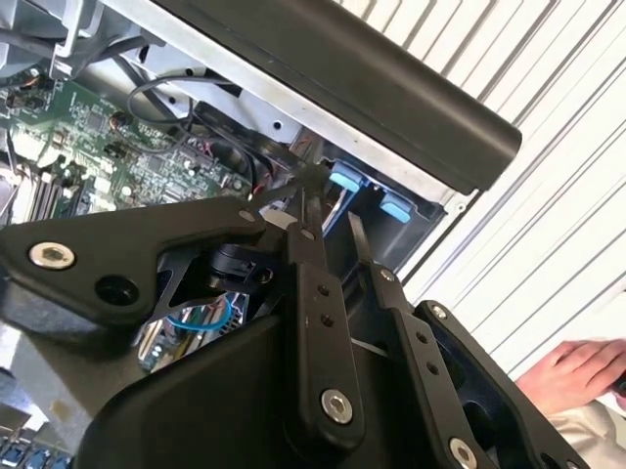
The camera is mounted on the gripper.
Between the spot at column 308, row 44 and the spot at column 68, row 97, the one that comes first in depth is the spot at column 308, row 44.
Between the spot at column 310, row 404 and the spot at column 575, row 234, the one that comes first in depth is the spot at column 310, row 404.
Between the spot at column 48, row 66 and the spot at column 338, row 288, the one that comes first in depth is the spot at column 338, row 288.
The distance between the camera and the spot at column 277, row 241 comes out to 0.121 meters.
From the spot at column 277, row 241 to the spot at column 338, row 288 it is 0.031 meters.
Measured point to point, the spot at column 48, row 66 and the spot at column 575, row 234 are 0.490 meters apart.
